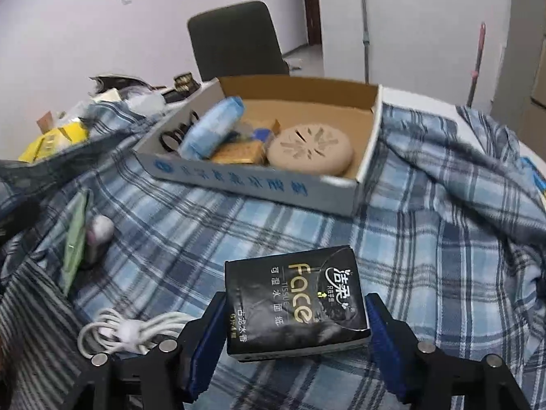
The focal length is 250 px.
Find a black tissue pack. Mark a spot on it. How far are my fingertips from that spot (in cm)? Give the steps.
Where the fingertips would meet: at (296, 300), depth ≈ 12.9 cm
Black tissue pack: at (298, 302), depth ≈ 10.5 cm
Forward = object depth − fingertip depth = 10.5 − 12.9 = -2.4 cm
Right of the fingertips ≈ 0.1 cm
Down from the fingertips ≈ -0.6 cm
Distance = √(forward² + right² + down²) = √((-2.4)² + 0.1² + (-0.6)²) = 2.5 cm
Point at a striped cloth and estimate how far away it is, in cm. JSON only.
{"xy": [452, 234], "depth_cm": 17.4}
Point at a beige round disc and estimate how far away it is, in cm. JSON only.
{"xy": [311, 148], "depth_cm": 22.6}
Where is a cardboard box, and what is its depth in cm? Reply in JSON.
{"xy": [346, 105], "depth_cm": 29.2}
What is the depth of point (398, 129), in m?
0.263
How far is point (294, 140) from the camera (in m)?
0.235
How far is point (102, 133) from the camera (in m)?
0.289
